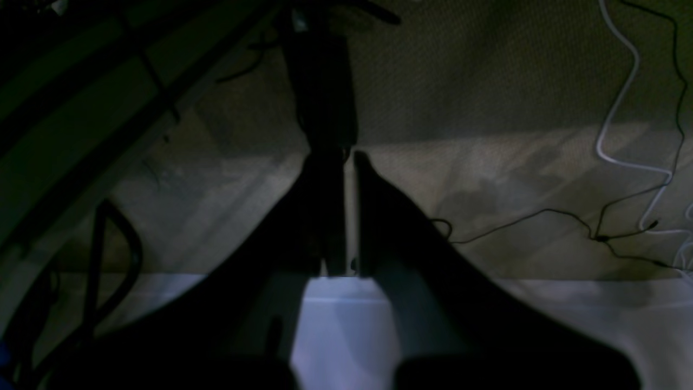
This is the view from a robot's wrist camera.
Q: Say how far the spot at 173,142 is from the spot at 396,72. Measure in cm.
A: 60.2
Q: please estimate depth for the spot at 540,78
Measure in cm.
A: 59.3
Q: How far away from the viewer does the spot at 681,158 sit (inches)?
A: 27.9
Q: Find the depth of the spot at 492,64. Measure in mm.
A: 582
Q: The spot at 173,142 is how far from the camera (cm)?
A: 78.8
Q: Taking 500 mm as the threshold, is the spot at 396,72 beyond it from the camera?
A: yep
